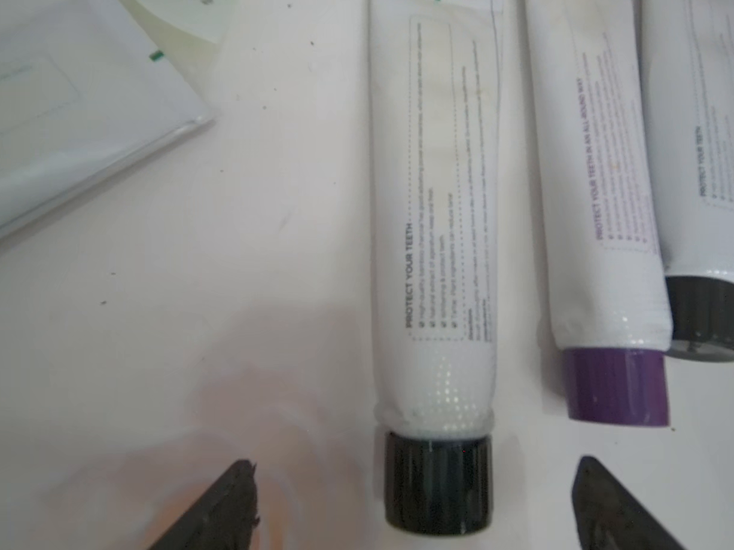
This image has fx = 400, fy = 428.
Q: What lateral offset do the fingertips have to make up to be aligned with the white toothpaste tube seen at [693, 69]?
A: right: 10.0 centimeters
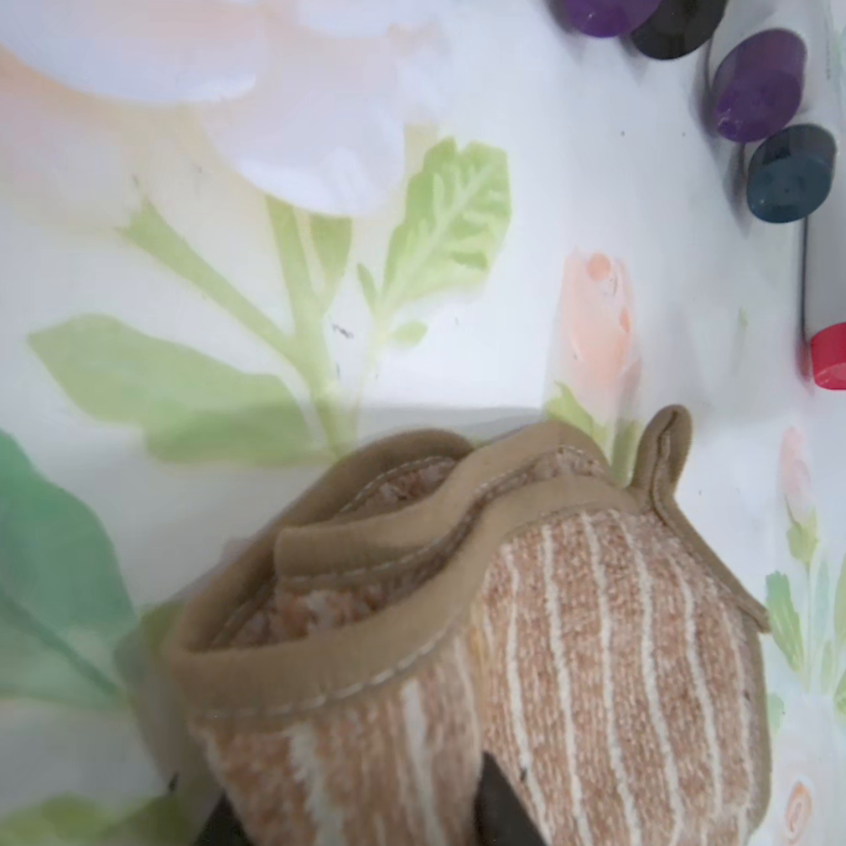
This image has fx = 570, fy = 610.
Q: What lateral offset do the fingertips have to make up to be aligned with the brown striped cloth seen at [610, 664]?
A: right: 5.3 centimeters
